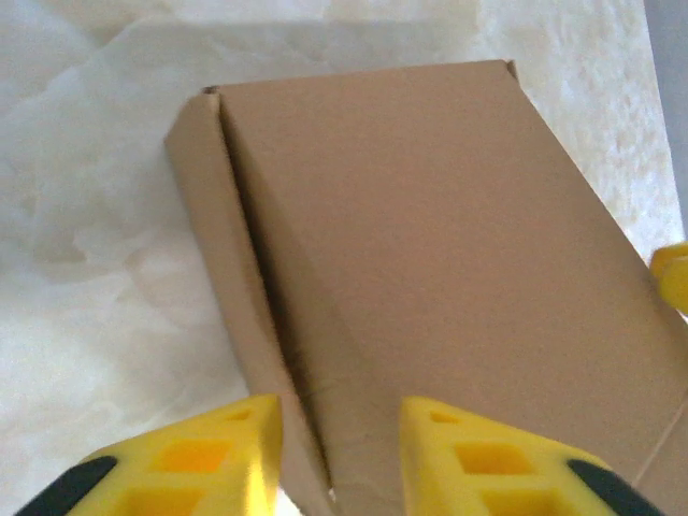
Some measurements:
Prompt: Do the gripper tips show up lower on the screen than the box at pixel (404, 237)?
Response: Yes.

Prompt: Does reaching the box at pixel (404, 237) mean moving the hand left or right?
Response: The answer is right.

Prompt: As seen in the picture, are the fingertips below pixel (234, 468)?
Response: No.

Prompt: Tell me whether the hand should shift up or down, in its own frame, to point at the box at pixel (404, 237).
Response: Shift up.

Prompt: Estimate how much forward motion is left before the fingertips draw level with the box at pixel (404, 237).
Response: It's 5.1 cm.

